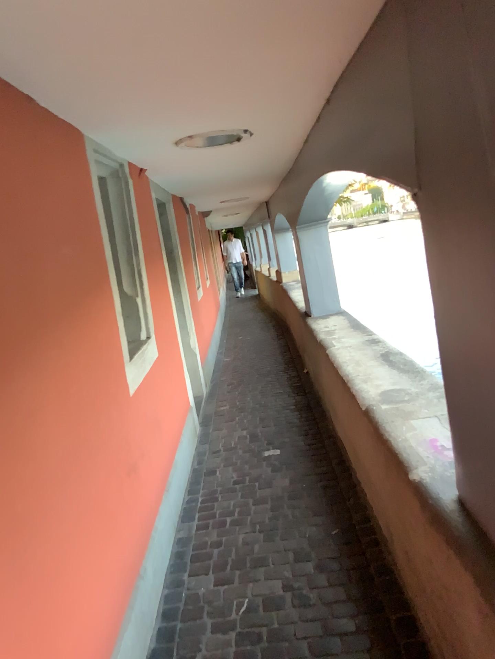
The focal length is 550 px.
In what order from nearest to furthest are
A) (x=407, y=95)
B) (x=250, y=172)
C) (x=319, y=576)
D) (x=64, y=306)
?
(x=407, y=95), (x=64, y=306), (x=319, y=576), (x=250, y=172)

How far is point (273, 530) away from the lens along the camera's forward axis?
267cm

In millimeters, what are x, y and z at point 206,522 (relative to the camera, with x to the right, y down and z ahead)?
(-209, 1049, 2861)

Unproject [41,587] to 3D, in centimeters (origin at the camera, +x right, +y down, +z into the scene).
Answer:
(-49, 64, 131)

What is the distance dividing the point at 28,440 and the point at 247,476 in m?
2.16

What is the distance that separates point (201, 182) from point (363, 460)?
263 cm

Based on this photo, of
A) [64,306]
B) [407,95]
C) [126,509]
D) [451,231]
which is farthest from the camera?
[126,509]

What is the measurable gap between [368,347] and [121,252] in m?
1.61

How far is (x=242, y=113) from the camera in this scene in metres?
2.31

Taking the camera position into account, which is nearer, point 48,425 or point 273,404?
point 48,425

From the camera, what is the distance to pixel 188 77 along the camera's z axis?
5.70ft

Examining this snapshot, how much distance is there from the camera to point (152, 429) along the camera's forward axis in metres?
2.86

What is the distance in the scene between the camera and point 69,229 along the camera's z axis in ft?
6.45

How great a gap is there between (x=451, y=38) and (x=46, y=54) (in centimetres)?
96

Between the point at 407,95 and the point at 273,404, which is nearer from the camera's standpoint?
the point at 407,95

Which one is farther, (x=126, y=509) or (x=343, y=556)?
(x=343, y=556)

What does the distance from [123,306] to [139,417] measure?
62 cm

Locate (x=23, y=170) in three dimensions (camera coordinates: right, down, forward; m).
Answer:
(-0.64, -0.44, 1.58)

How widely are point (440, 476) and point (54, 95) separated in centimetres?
168

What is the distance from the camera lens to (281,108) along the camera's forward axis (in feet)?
7.51

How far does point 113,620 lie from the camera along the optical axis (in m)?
1.74

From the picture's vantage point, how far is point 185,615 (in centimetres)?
216

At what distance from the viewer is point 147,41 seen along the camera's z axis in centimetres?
140
